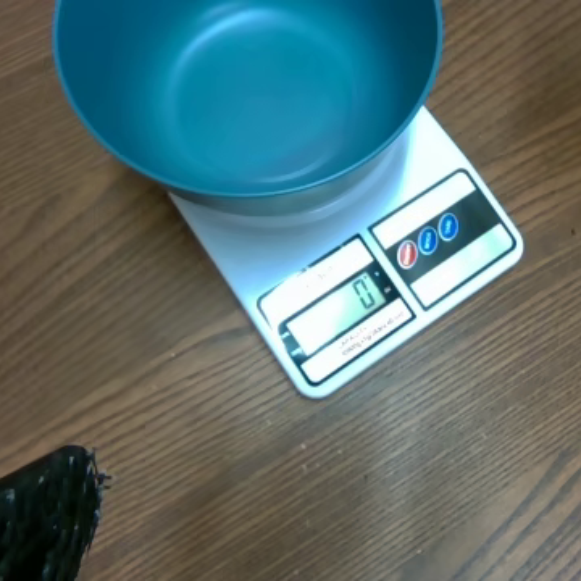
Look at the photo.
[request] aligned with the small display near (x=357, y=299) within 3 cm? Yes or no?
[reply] No
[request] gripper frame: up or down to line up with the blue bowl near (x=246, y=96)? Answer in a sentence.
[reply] To aim directly at the blue bowl near (x=246, y=96), the end effector must shift, in its own frame, up.
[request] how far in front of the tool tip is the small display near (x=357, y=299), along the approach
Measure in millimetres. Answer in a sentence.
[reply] For the fingertips to be even with the small display near (x=357, y=299), the arm must advance 182 mm.
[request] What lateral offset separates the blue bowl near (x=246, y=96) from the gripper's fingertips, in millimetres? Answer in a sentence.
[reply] The left/right displacement of the blue bowl near (x=246, y=96) relative to the tool tip is 59 mm left.
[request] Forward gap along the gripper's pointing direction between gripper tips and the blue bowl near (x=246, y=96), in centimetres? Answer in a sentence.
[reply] Along the tool axis, the blue bowl near (x=246, y=96) sits beyond the tool tip by 23.3 cm.
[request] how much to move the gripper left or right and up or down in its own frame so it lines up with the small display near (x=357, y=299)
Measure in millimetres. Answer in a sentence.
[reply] To center the small display near (x=357, y=299) on the tool axis, the gripper moves 2 mm right and 56 mm down.
